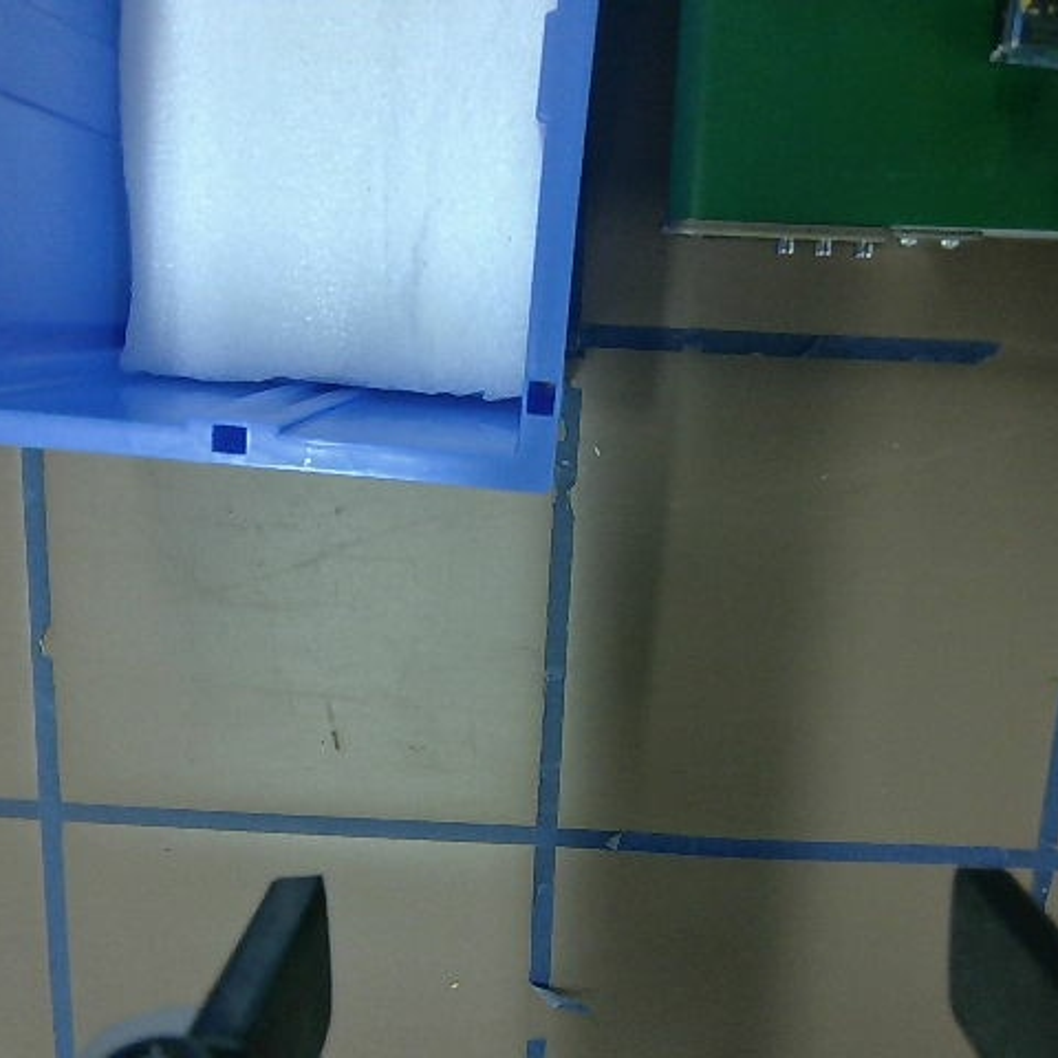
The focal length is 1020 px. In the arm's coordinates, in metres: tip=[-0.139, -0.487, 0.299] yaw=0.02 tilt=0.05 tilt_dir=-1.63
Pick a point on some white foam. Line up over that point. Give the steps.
White foam: pixel (333, 155)
Spot straight below the gripper: (587, 553)
Gap right in the picture ~ -0.095 m
Gap up in the picture ~ 0.166 m
Picture right, in the arm's axes = (cos(yaw), sin(yaw)) = (cos(0.02), sin(0.02)) = (1.000, 0.020)
Picture up, in the arm's axes = (-sin(yaw), cos(yaw)) = (-0.020, 1.000)
Move = gap right * picture right + gap up * picture up = -0.095 * (1.000, 0.020) + 0.166 * (-0.020, 1.000) = (-0.098, 0.164) m
Target = tip + move = (-0.139, -0.487) + (-0.098, 0.164) = (-0.237, -0.323) m
Distance to move = sqrt((-0.098)**2 + 0.164**2) = 0.191 m
Lined up before moving (within 0.02 m)? 0.191 >= 0.02, so no
